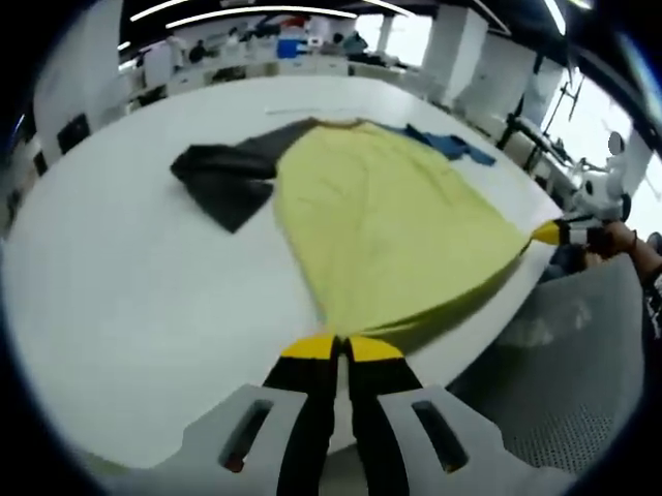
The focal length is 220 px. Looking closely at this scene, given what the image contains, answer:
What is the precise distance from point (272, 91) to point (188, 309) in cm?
70.2

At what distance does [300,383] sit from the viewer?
67mm

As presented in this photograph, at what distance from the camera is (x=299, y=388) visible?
6.5 cm

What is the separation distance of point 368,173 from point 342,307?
205 mm

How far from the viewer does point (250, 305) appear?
16.2cm

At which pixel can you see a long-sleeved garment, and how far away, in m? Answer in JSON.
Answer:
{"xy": [383, 217], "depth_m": 0.243}

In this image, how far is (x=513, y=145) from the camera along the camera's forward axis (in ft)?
4.409

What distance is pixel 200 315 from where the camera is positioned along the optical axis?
14.7cm

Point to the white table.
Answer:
(134, 310)

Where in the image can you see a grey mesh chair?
(579, 382)

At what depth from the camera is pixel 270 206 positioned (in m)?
0.234

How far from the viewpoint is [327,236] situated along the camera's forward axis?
0.706ft

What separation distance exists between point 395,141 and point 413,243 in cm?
25.8

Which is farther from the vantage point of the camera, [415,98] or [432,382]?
[415,98]

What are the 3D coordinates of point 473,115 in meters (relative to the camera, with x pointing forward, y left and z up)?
(3.355, -2.762, 2.632)

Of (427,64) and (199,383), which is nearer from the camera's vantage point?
(199,383)

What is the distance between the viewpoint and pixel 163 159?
278 millimetres

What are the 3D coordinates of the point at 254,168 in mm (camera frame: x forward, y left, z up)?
(256, 108, 94)

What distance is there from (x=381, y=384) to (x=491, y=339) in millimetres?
176
